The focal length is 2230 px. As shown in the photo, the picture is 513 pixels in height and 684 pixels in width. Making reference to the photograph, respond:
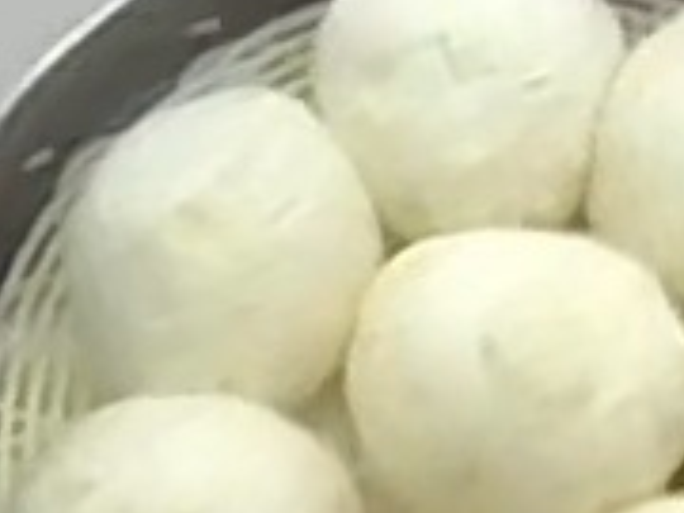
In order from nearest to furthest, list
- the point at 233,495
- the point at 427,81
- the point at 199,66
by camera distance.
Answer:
1. the point at 233,495
2. the point at 427,81
3. the point at 199,66

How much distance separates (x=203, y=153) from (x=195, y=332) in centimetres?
2.8

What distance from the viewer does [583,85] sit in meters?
0.35

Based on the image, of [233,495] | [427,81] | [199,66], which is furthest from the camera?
[199,66]

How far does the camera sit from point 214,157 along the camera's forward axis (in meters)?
0.35

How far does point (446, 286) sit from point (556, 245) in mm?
22

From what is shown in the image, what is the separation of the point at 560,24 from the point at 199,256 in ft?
0.23

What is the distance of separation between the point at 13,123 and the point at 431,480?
0.10 metres

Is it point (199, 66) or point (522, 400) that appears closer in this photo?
point (522, 400)

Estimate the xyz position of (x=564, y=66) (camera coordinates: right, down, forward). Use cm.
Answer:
(3.5, -3.0, 35.4)

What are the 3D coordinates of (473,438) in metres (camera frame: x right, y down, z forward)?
(0.019, 0.027, 0.325)

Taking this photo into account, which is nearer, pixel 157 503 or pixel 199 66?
pixel 157 503

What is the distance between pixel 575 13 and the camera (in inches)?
14.14

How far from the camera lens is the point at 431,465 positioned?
33.0 centimetres

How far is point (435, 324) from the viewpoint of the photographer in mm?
329

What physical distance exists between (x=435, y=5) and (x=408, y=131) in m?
0.02

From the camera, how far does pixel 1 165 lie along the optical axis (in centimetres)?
37.6

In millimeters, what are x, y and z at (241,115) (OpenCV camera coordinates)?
(-16, -22, 356)

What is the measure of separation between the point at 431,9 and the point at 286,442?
7.4 centimetres

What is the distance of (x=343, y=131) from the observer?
1.165 feet

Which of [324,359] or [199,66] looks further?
[199,66]

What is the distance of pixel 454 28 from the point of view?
352mm

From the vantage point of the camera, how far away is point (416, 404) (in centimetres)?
32.9
